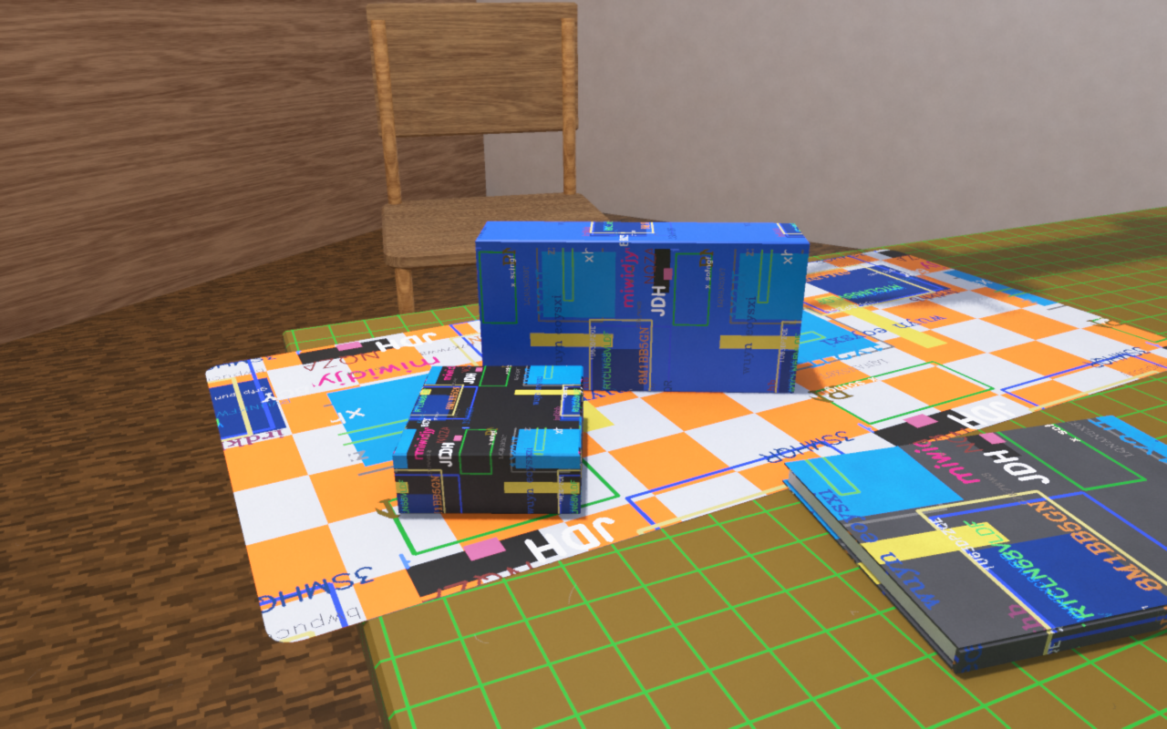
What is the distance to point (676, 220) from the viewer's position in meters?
3.47

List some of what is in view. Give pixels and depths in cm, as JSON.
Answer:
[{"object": "book", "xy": [1006, 535], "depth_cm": 32.0}]

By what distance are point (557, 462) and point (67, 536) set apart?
4.799ft

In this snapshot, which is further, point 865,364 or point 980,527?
point 865,364

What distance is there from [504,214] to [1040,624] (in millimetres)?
1498

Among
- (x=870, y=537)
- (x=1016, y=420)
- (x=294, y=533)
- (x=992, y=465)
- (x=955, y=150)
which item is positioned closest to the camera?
(x=870, y=537)

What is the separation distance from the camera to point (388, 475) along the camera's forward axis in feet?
1.25

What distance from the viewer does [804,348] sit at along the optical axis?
20.28 inches

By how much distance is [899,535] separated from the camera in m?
0.32

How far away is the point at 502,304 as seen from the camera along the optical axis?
44.3 centimetres

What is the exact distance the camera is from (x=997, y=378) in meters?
0.47

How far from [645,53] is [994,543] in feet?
10.64

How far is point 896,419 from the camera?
428mm

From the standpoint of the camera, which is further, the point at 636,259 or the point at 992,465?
the point at 636,259

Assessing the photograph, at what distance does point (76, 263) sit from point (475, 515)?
252.7 centimetres

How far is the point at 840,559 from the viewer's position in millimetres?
324

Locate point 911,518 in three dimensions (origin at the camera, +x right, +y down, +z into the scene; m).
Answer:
(0.129, 0.061, 0.330)

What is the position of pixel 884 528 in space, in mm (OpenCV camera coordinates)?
(116, 63, 324)
